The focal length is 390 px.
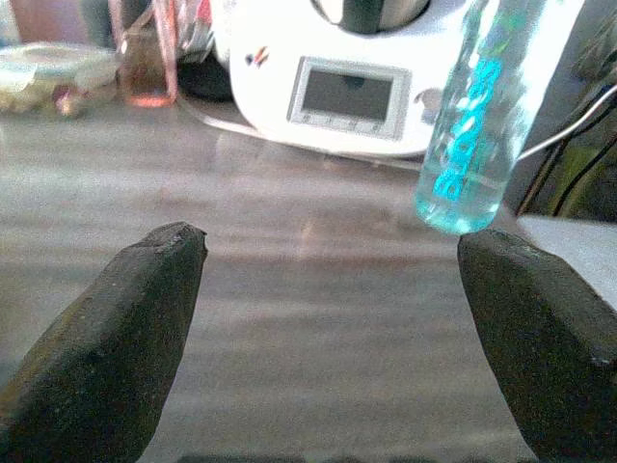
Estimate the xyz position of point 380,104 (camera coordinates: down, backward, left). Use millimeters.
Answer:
(-125, -409, -73)

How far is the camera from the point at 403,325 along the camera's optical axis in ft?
0.71

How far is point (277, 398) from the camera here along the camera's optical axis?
16.9 centimetres

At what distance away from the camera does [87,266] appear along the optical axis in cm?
22.9

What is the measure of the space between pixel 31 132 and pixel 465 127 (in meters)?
0.43

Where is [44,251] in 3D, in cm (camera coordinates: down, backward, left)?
(1.6, -23.8, 16.3)

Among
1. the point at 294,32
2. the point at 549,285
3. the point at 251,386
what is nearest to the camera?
the point at 549,285

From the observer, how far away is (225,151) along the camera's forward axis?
0.41m

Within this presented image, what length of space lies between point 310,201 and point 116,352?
11.05 inches

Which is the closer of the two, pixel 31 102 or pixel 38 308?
pixel 38 308

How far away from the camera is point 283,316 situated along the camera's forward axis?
0.21 m

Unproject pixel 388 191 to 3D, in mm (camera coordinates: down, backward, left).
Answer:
(-31, -368, -74)

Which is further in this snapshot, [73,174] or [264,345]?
[73,174]

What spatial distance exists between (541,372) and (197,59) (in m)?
0.59

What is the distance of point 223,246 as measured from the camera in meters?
0.27

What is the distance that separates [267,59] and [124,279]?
0.41 meters

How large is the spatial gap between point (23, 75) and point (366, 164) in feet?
1.22

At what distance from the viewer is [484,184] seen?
0.28 m

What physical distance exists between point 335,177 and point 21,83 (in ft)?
1.13

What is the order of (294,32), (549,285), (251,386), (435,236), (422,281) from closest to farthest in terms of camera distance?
(549,285) < (251,386) < (422,281) < (435,236) < (294,32)

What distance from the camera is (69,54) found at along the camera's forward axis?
19.07 inches

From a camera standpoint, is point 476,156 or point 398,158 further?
point 398,158

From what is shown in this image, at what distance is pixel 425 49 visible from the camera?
0.42 meters
